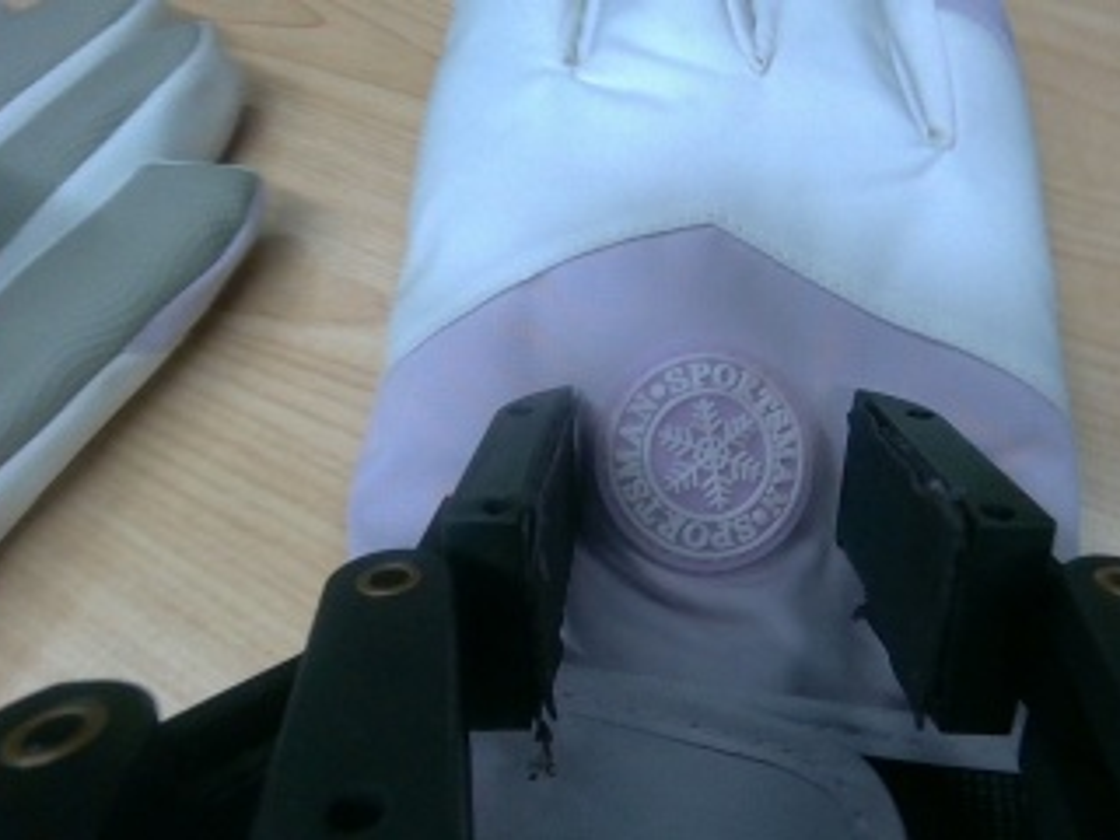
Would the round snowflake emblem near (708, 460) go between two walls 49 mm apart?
yep

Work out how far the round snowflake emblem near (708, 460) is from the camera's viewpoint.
roughly 94 mm

